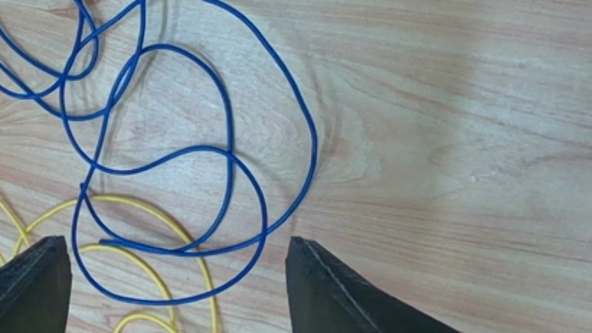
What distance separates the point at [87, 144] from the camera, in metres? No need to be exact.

approximately 0.24 metres

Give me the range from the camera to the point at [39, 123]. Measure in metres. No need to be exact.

approximately 0.24 metres

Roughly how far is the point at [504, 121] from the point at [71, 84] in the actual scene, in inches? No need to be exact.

approximately 6 inches

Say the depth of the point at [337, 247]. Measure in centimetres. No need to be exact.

approximately 23 centimetres

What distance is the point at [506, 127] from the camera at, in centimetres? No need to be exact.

approximately 21 centimetres

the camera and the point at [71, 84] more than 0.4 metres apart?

no

